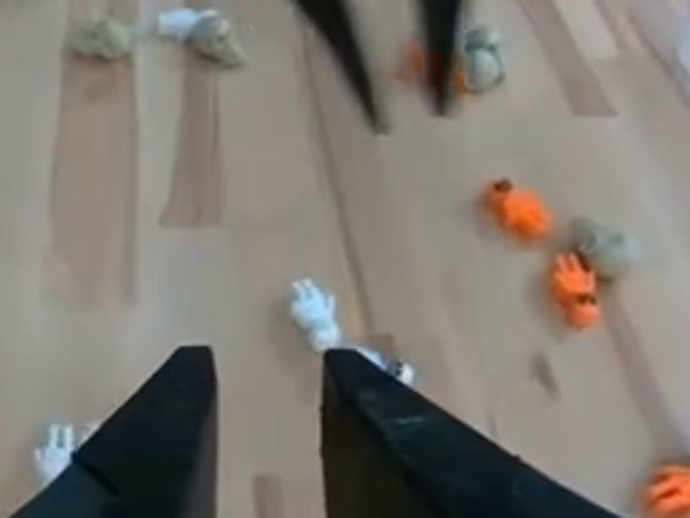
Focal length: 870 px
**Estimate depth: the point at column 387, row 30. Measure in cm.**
53.5 centimetres

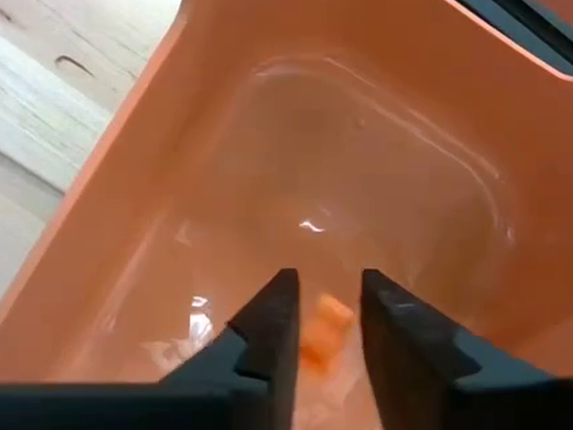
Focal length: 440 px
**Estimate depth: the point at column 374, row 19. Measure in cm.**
12.3 centimetres

